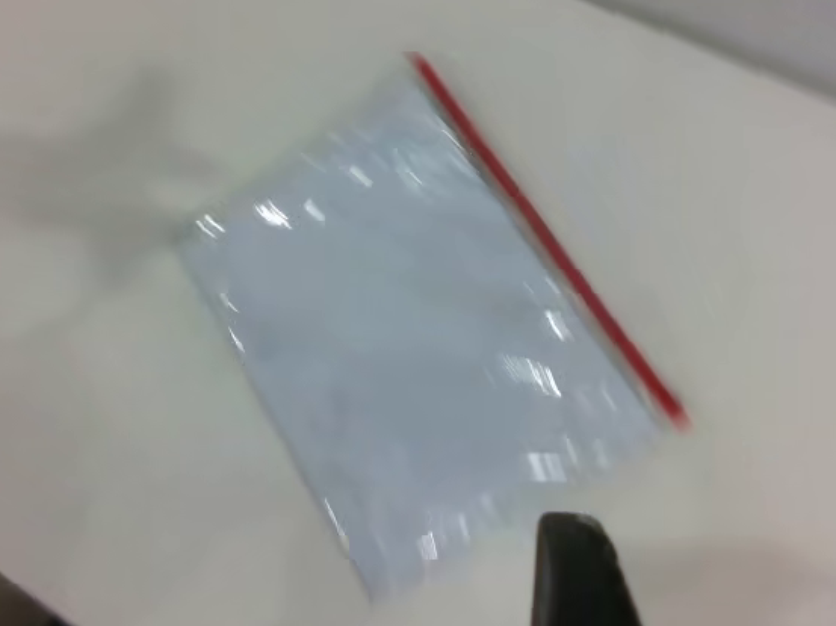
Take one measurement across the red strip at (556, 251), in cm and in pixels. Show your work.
Physical span ≈ 33.9 cm
Edges: (411, 54), (684, 425)
Span in the image = √((684 − 411)² + (425 − 54)²) = 461 px
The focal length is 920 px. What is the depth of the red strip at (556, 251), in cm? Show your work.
Distance from the camera = focal length × physical span ÷ span in the image = 920 × 33.9 ÷ 461 = 67.7 cm
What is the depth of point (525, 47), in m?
0.690
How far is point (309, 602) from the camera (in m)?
0.606
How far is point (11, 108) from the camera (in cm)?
76.4
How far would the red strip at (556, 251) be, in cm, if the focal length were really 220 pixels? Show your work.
Distance from the camera = focal length × physical span ÷ span in the image = 220 × 33.9 ÷ 461 = 16.2 cm
